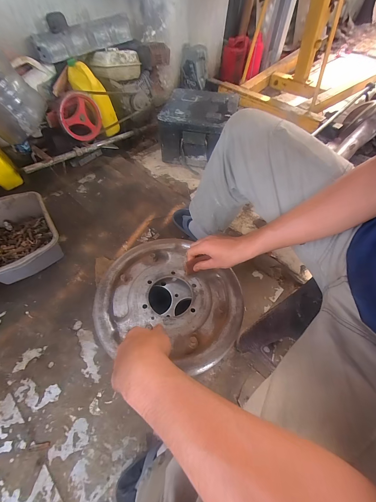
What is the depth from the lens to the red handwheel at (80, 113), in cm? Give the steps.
Edge pixels: (80, 92), (80, 142)
Real span across the line of sight ≈ 22.3 cm
Span in the image = 142 - 92 = 50 px
Focal length ≈ 210 px
Depth = focal length × real span / span in the image = 210 × 22.3 / 50 = 93.7 cm
